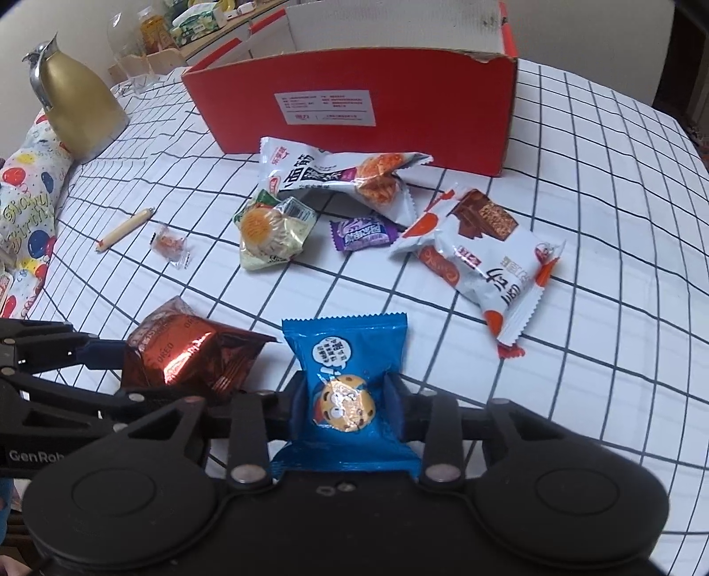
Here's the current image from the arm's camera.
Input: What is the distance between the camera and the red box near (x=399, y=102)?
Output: 7.8 inches
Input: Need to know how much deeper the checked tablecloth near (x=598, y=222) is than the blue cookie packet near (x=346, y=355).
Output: 2.2 inches
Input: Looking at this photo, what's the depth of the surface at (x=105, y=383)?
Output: 8.4 inches
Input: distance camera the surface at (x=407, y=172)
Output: 9.8 inches
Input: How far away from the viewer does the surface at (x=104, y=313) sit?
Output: 9.9 inches
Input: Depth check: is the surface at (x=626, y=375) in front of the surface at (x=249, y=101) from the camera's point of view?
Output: yes
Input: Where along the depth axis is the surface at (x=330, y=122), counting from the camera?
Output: 9.3 inches
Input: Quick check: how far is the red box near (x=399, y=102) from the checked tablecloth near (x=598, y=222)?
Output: 6.9 inches
